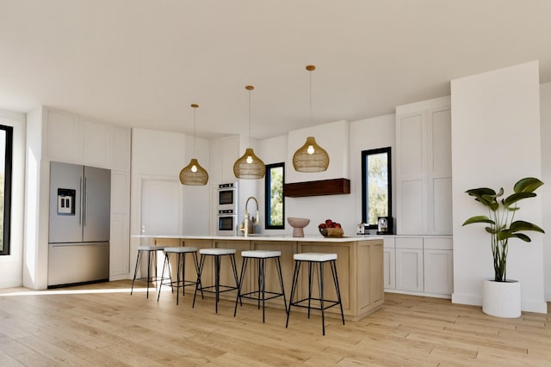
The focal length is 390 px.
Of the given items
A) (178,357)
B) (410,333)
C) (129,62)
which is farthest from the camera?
(129,62)

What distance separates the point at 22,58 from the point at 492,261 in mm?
6139

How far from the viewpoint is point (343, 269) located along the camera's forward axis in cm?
421

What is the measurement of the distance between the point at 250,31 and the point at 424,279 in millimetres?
4203

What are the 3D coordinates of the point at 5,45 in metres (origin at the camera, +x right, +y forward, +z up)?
(-2.90, 4.17, 1.49)

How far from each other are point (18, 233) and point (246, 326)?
15.9 feet

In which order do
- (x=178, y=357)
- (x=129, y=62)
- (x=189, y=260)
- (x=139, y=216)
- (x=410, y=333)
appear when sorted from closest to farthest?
1. (x=178, y=357)
2. (x=410, y=333)
3. (x=129, y=62)
4. (x=189, y=260)
5. (x=139, y=216)

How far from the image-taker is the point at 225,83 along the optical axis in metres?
5.39

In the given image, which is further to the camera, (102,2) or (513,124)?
(513,124)

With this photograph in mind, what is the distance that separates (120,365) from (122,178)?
523 centimetres

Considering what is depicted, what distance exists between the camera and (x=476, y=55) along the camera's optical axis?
177 inches

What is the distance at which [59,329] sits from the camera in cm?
381

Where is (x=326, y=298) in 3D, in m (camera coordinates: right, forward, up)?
(0.57, 4.32, -1.28)

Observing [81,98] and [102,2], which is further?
[81,98]

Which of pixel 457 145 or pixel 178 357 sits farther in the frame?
pixel 457 145

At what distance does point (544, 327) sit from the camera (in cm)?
387

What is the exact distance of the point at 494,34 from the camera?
4.00 m

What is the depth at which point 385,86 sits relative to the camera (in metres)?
5.45

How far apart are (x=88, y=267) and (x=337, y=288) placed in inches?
189

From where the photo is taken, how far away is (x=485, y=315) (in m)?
4.40

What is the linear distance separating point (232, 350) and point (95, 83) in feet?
13.5

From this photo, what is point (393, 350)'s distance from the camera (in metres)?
3.16

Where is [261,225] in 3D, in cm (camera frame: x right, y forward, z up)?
(-31, 842, -91)
